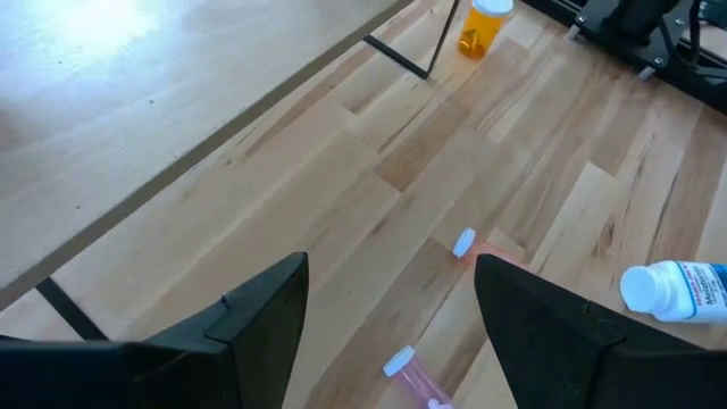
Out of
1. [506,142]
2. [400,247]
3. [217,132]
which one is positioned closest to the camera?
[217,132]

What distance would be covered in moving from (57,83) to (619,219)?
46.7cm

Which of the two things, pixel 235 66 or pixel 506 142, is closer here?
pixel 235 66

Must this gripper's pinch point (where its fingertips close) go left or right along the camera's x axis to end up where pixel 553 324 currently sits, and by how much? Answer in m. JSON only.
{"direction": "right", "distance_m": 0.026}

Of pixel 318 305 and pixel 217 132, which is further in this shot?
pixel 318 305

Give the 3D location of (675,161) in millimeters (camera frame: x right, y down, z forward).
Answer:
(359, -53, 422)

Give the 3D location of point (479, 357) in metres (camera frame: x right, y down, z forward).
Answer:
(0.093, 0.122, 0.298)

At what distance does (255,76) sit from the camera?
0.678 feet

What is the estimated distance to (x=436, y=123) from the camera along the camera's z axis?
402 mm

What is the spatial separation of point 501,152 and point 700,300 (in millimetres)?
211

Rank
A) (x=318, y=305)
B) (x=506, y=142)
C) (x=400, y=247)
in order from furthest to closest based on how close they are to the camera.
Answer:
(x=506, y=142)
(x=400, y=247)
(x=318, y=305)

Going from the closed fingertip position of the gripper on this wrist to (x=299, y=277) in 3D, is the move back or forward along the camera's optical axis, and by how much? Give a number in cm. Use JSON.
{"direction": "back", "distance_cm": 1.9}

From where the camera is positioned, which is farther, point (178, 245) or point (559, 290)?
point (178, 245)

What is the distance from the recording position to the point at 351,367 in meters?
0.283

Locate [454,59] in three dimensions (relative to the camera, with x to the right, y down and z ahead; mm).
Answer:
(110, -183, 453)

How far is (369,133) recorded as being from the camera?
1.264 ft

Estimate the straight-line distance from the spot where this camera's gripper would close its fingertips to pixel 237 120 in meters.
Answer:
0.133

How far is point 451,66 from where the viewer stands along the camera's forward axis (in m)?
0.447

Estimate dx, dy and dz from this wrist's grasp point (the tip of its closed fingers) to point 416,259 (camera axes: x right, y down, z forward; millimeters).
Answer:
(35, 27, 219)

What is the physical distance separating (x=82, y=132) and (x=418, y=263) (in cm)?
25.4

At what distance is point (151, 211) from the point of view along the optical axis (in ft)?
1.041

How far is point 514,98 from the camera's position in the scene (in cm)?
43.6

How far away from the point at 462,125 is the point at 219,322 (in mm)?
383

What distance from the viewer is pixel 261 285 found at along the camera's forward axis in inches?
3.17

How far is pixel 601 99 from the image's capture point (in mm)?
453

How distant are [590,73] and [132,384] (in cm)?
57.2

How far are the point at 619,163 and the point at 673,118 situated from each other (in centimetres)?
12.3
